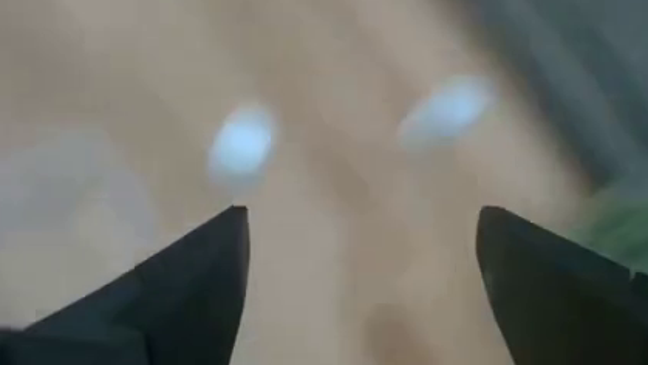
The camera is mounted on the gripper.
(1) What's the straight distance from point column 470, row 342 over to point column 472, row 291? Use centimeters.
Solution: 4.4
(2) Roughly how far is point column 11, row 130 from point column 300, row 274 in the actual scene? Use centimeters.
Solution: 24.9
(3) For point column 11, row 130 and point column 325, row 172, whose distance to the camera is larger?
Solution: point column 325, row 172
